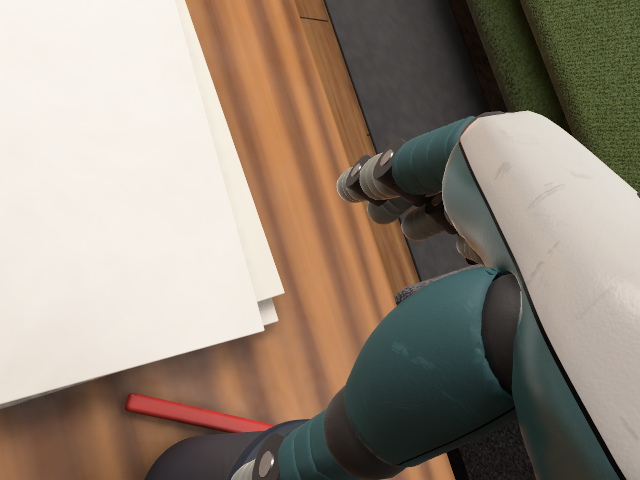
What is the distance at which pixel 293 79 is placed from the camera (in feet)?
1.78

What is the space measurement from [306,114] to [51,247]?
284 mm

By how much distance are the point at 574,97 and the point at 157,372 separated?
1512 mm

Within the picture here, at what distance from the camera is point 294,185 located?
50.4 cm

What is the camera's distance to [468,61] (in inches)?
89.48

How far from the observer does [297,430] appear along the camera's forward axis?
142 mm

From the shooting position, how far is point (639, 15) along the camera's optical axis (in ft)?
4.58

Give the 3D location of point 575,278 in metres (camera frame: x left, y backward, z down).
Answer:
(-0.039, -0.083, 0.006)

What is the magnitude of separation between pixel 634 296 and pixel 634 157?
1.60 metres

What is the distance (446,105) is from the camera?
2.08 metres

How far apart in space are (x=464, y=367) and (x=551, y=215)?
0.100ft

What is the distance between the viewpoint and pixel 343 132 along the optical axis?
1.70 metres

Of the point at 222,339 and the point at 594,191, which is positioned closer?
the point at 594,191

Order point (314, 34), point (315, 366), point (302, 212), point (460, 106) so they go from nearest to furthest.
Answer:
1. point (315, 366)
2. point (302, 212)
3. point (314, 34)
4. point (460, 106)

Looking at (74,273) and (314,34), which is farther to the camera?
(314,34)

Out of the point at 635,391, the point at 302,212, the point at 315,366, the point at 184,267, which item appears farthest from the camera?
the point at 302,212

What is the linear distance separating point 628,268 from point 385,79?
190.6 centimetres

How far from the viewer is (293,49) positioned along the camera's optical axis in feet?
1.82

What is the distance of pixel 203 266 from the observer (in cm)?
39.2

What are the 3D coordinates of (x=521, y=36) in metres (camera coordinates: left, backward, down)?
(-0.644, -1.765, -0.650)

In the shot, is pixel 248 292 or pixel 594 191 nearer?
pixel 594 191

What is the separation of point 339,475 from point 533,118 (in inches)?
3.70

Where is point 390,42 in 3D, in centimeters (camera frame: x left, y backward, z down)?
(-25.2, -197.6, -70.7)
